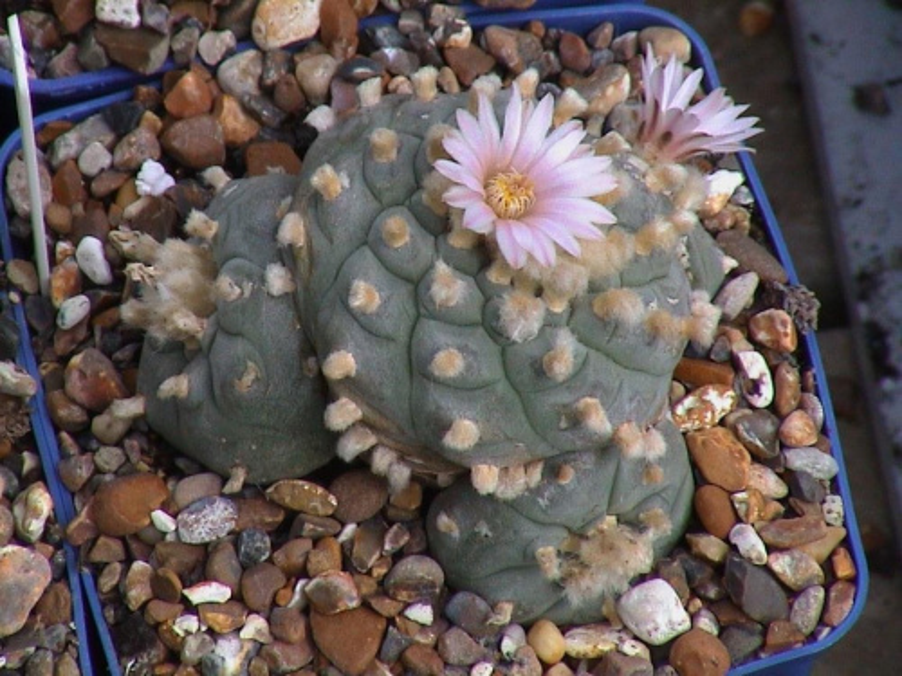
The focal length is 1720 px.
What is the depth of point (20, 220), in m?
0.289
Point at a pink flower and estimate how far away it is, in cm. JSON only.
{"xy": [525, 181], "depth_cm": 22.8}
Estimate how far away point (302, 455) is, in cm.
26.6
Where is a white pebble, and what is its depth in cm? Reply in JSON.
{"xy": [653, 612], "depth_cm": 26.5}
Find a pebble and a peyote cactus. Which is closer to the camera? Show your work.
Pebble: at (127, 503), depth ≈ 26.5 cm
Peyote cactus: at (450, 339), depth ≈ 23.0 cm
Compare the depths: 23.0 < 26.5
Closer to the camera: peyote cactus
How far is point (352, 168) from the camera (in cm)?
23.8
